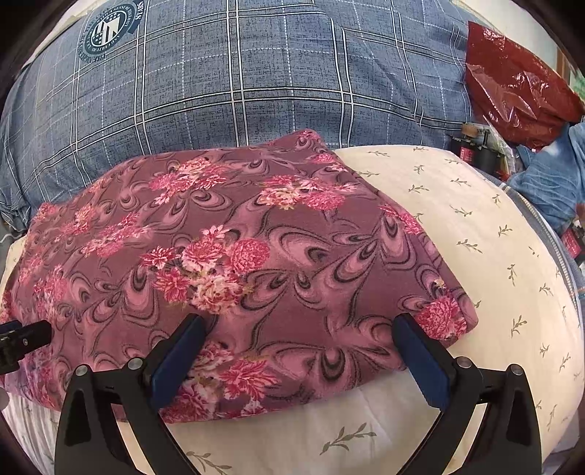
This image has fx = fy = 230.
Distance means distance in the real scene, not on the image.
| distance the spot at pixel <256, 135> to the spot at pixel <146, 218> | 24cm |
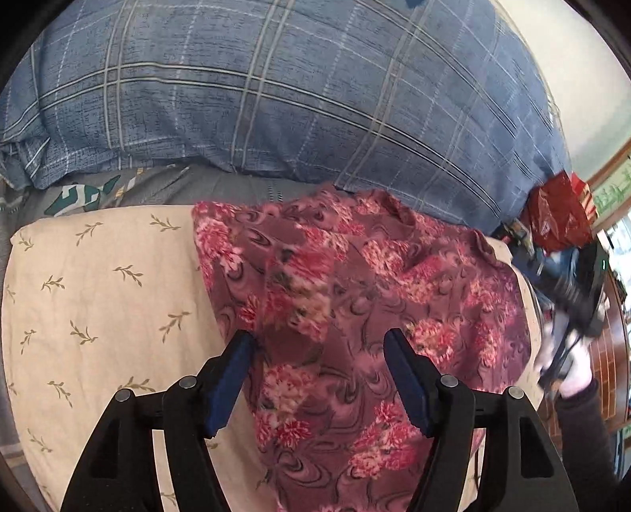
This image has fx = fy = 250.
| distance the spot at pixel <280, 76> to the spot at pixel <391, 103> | 14cm |
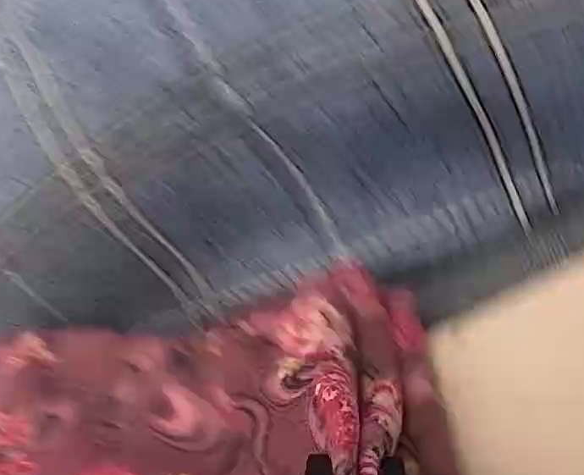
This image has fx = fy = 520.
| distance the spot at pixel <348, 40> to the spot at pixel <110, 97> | 11cm |
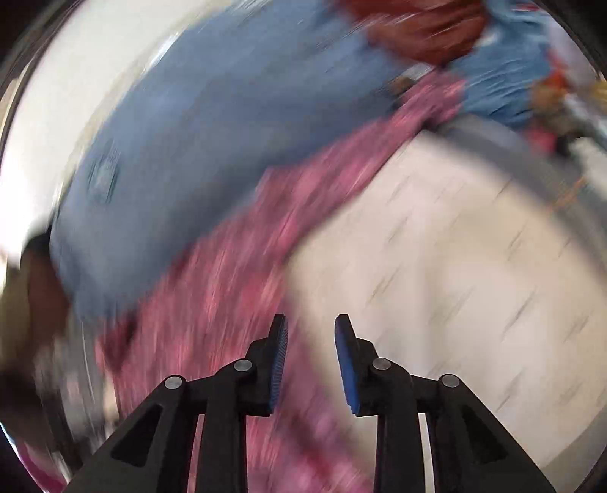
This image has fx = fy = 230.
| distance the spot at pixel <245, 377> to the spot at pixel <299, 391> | 9cm |
